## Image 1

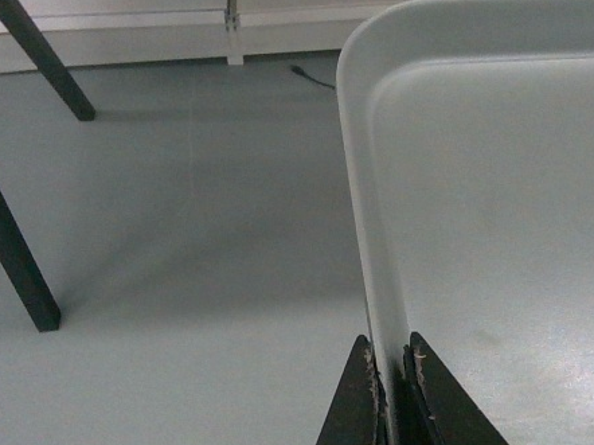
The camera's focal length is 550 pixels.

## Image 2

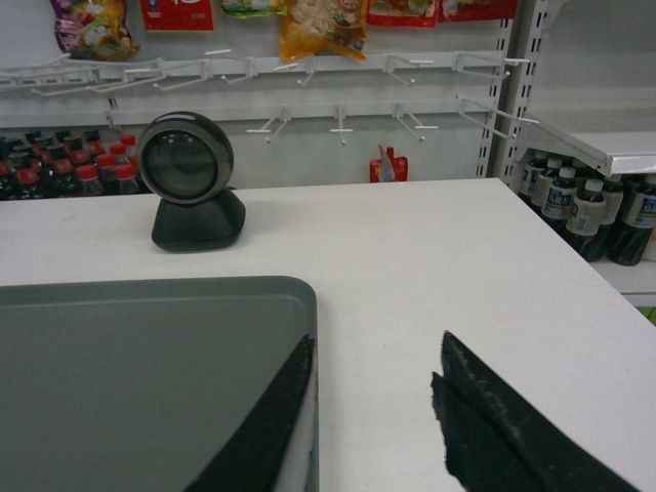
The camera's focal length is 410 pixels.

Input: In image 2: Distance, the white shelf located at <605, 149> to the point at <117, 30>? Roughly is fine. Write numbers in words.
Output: Nine hundred sixty-five millimetres.
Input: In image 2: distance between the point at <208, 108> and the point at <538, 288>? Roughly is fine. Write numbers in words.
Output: Eight hundred seventy-two millimetres.
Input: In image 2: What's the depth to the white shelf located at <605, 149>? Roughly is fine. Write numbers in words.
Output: Seven hundred thirty millimetres.
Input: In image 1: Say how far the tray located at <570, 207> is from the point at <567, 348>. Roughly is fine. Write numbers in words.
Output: Thirty-six millimetres.
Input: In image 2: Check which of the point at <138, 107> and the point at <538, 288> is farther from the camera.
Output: The point at <138, 107>.
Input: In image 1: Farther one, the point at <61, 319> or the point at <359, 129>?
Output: The point at <61, 319>.
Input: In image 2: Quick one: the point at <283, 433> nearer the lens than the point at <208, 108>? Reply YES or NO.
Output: YES.
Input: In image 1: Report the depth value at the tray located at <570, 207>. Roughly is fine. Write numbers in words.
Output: One hundred twenty-three millimetres.
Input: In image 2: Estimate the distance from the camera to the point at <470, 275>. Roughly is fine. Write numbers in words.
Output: Four hundred five millimetres.
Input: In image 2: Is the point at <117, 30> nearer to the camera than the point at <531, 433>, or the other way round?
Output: The point at <531, 433>.
